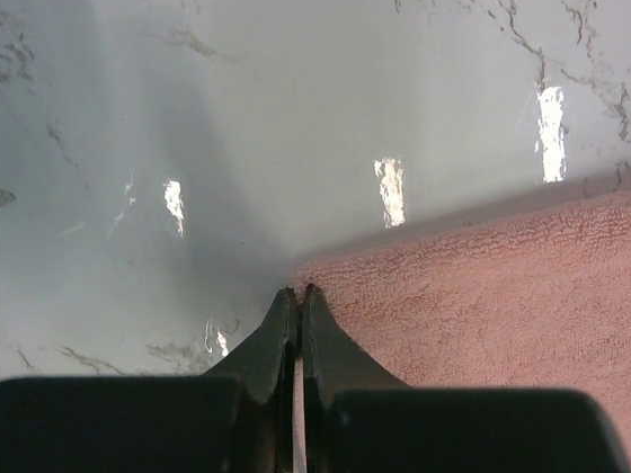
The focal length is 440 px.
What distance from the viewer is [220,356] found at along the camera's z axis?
0.158m

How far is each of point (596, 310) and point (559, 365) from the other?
2.5 centimetres

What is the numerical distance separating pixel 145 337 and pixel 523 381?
0.467 ft

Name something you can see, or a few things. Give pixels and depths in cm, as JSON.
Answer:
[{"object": "towel", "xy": [501, 296], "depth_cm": 16.0}]

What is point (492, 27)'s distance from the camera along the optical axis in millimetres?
138

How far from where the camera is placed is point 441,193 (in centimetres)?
15.2

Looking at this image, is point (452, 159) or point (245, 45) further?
point (452, 159)

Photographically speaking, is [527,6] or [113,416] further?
[527,6]

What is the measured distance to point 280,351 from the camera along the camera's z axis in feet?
0.293

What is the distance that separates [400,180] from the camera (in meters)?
0.149

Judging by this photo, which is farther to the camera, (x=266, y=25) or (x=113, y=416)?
(x=266, y=25)

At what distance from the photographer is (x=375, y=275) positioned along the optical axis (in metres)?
0.154

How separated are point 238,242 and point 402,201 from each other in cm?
5.7

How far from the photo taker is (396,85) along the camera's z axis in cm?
13.8

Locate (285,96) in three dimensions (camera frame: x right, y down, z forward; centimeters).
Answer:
(-0.9, -4.2, 13.4)

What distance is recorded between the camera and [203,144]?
134 mm

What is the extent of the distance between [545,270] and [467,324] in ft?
0.111

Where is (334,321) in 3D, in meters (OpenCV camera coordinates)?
(0.004, 0.021, 0.108)
